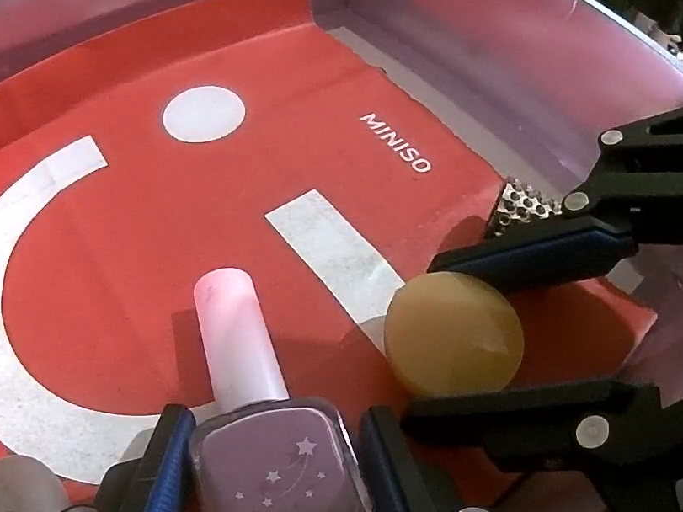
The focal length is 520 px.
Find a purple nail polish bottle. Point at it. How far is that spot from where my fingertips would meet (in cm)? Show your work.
Where the fingertips would meet: pixel (272, 424), depth: about 13.1 cm
Purple nail polish bottle: pixel (285, 501), depth: about 9.7 cm
Forward = object depth - fingertip depth = 9.7 - 13.1 = -3.4 cm
Right of the fingertips: about 0.3 cm
Down from the fingertips: about 0.7 cm
Distance = sqrt(forward^2 + right^2 + down^2) = sqrt((-3.4)^2 + 0.3^2 + 0.7^2) = 3.5 cm
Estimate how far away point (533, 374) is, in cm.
13.5
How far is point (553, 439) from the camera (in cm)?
9.2
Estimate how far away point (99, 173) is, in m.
0.179
